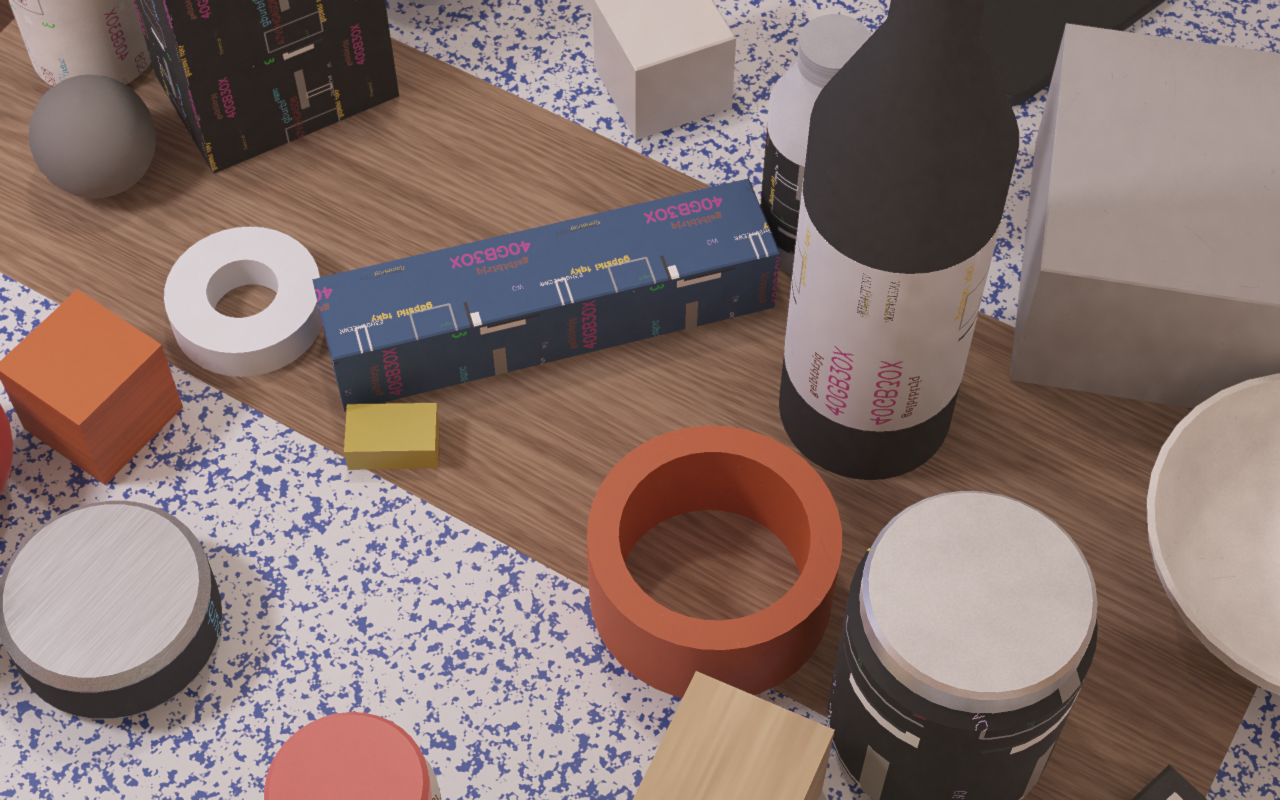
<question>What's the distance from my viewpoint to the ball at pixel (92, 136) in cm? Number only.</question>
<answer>90.8</answer>
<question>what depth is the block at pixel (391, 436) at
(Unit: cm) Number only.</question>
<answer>86.4</answer>
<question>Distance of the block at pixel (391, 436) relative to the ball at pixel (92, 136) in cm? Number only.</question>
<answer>19.8</answer>
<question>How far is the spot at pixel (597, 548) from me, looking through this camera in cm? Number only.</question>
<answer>79.8</answer>
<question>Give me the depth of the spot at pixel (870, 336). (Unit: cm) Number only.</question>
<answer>78.1</answer>
